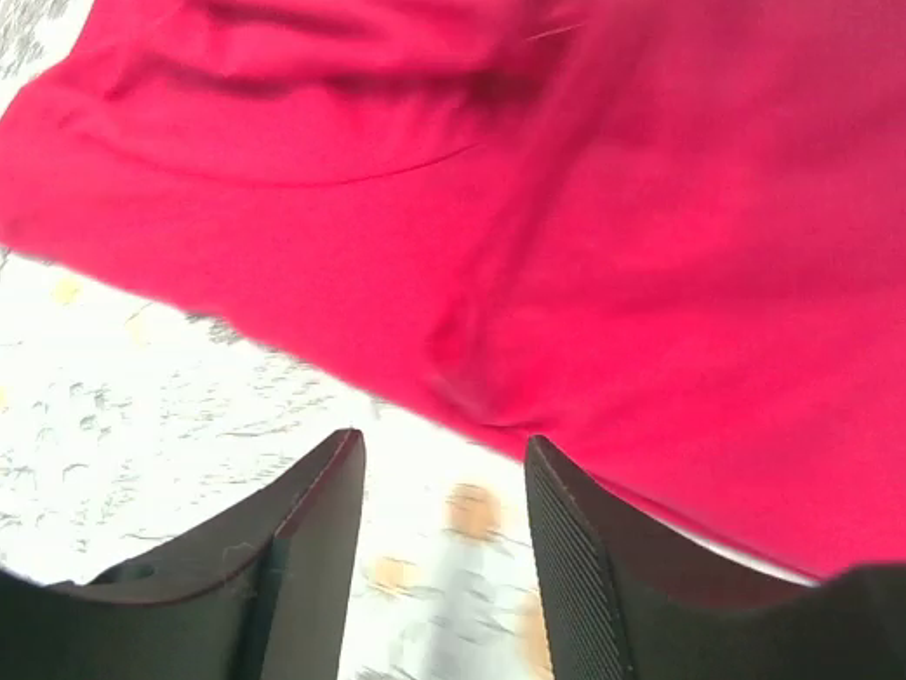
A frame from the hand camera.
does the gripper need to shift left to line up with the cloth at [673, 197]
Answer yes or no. No.
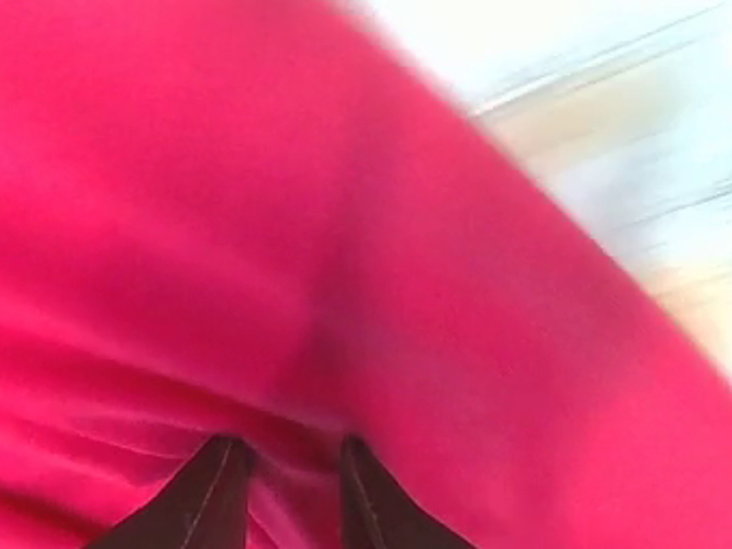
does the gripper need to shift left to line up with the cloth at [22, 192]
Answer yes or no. Yes.
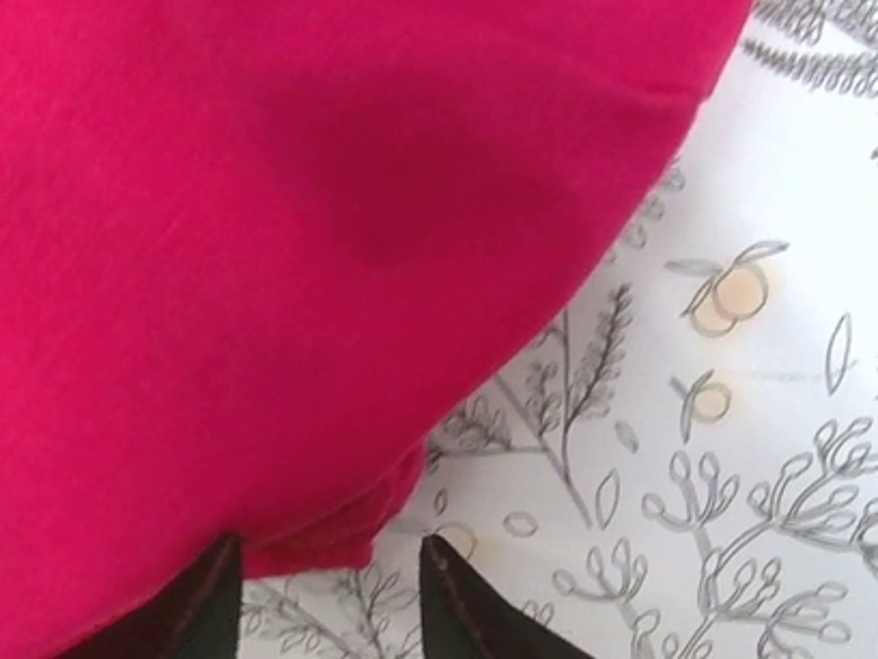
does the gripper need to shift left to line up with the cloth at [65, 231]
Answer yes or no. Yes.
